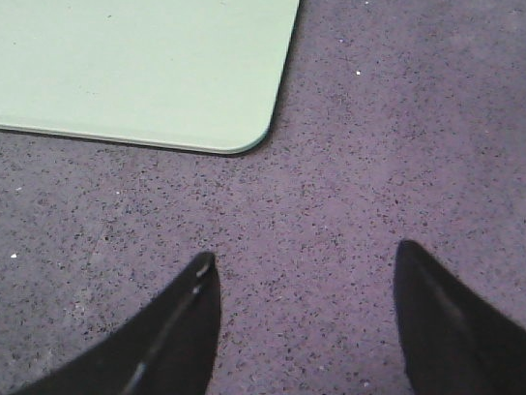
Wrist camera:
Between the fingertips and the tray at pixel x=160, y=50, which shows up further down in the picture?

The fingertips

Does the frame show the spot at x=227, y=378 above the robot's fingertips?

No

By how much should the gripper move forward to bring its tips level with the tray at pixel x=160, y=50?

14.8 in

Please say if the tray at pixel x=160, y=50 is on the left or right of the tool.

Left

